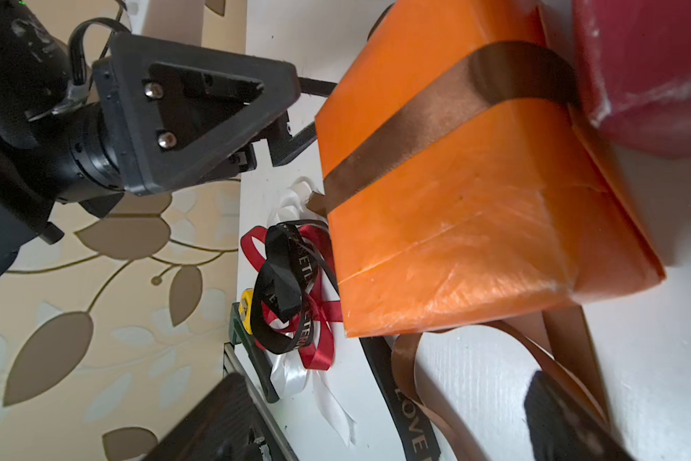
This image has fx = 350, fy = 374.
Query: How far is the brown tails at (x=434, y=414) beyond where the jaws currently end, along the gripper axis?
Result: 86 millimeters
Query: In the left-right direction, how far is the brown tails at (x=434, y=414) from the fingers?
Result: right 34 millimeters
Query: In the gripper's camera frame: up or down to point at the brown tails at (x=434, y=414)?
Result: down
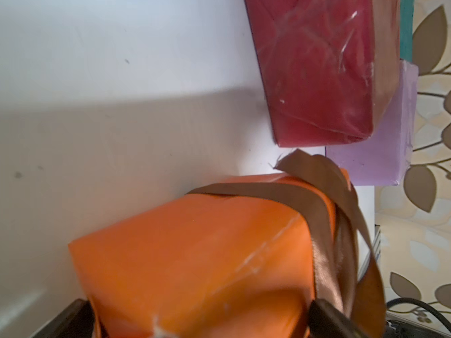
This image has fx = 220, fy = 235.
Query: How far is the lilac wrapped box at (x=374, y=150) beyond where the jaws currently end, along the gripper axis?
Result: 189 millimeters
Query: In the left-right direction, how far is the lilac wrapped box at (x=374, y=150) from the fingers?
Result: right 203 millimeters
